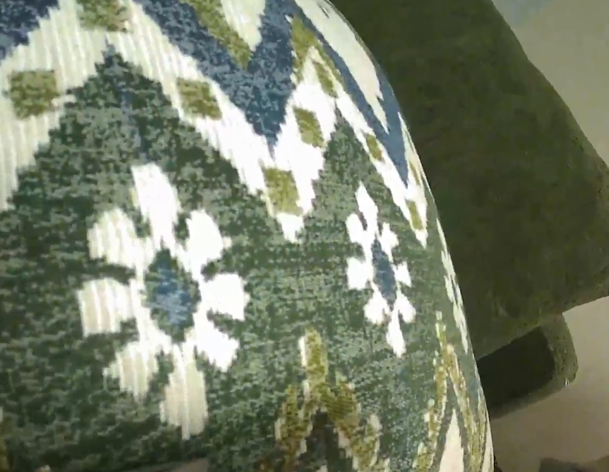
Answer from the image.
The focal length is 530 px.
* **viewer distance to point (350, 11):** 56.6cm
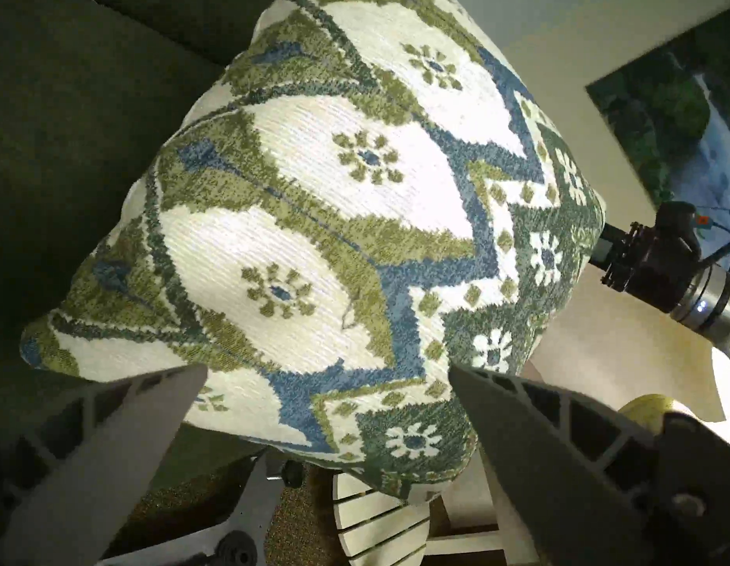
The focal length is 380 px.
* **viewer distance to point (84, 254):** 26.2cm
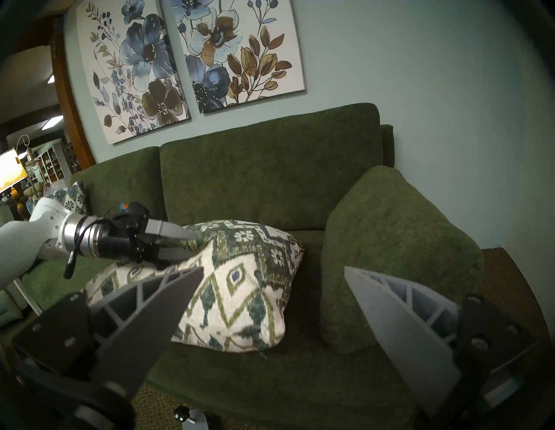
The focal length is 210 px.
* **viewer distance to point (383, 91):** 92.6cm
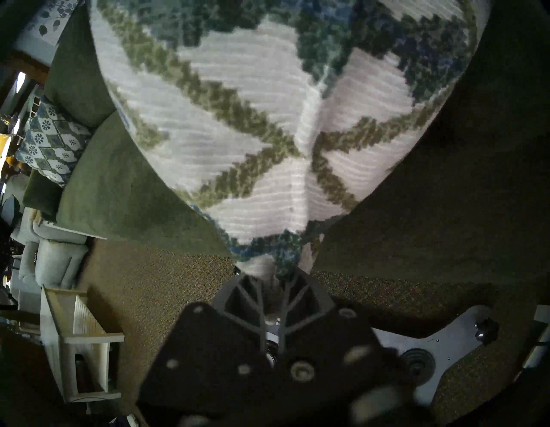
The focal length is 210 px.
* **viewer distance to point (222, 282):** 92.5cm
